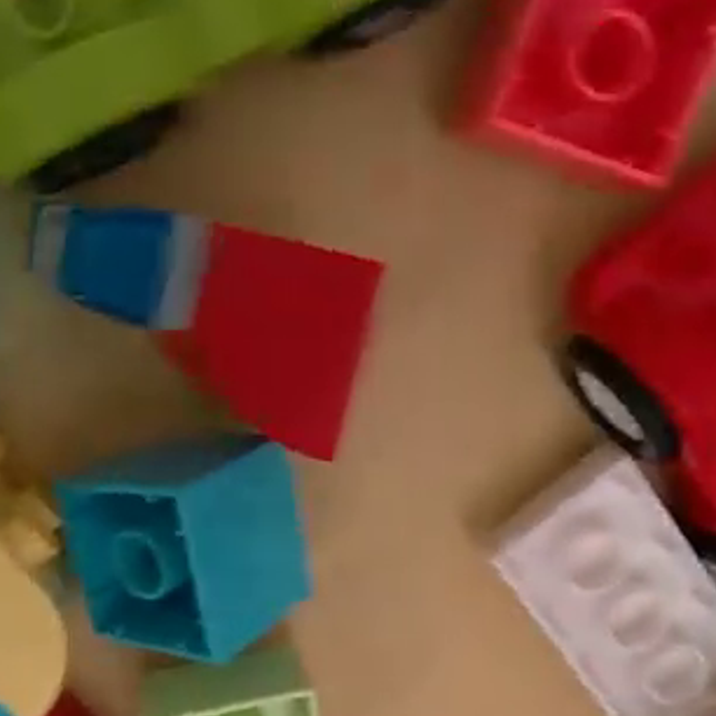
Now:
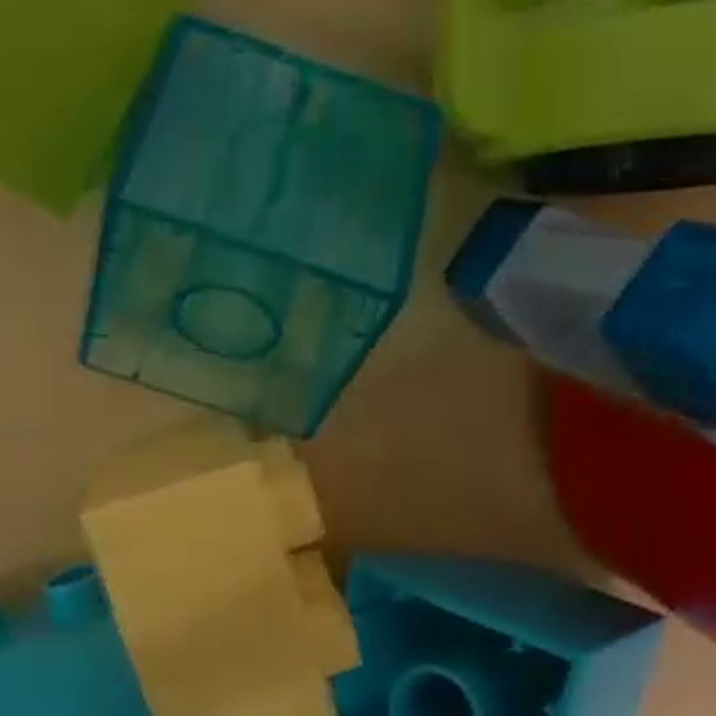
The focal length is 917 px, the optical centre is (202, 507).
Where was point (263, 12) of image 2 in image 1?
out of view
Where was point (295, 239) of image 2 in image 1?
out of view
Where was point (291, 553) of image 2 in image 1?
out of view
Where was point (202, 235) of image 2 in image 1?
out of view
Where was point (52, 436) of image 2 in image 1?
out of view
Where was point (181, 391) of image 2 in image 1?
out of view
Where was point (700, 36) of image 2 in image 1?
[60, 73]
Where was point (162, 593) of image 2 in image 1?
out of view
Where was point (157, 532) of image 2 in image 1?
out of view
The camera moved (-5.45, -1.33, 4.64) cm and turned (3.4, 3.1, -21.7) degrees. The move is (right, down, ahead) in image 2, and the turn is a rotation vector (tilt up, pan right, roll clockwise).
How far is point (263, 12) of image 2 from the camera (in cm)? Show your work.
In image 1: out of view, so can't triangulate
Estimated depth ≈ 11.5 cm
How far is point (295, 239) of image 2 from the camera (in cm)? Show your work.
In image 1: out of view, so can't triangulate
Estimated depth ≈ 9.7 cm
